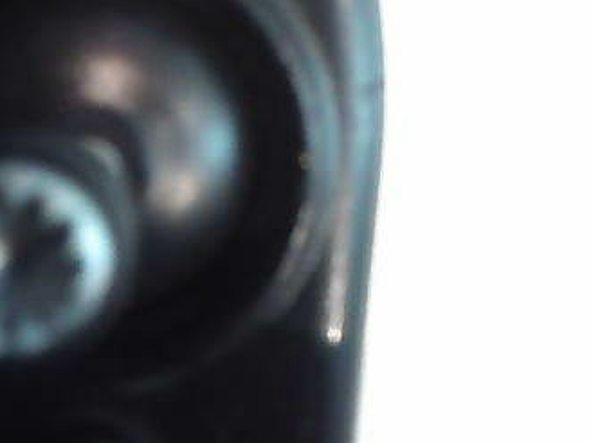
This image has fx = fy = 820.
Q: If you measured straight from pixel (4,4) to pixel (314,29) with a ruler, what would you get, in cm? Digits only.
A: 2.5
Q: Camera-to-pixel (173,334) range, in cm? Digits only.
A: 6.9
Q: What distance is pixel (296,137) from the camera at, in cm? Digits only.
A: 6.5
Q: Can you estimate how far pixel (231,132) is from pixel (173,334), in cm? Digits only.
A: 1.8
Q: What distance separates pixel (314,29) from the camera, in cm? Digits only.
A: 6.4
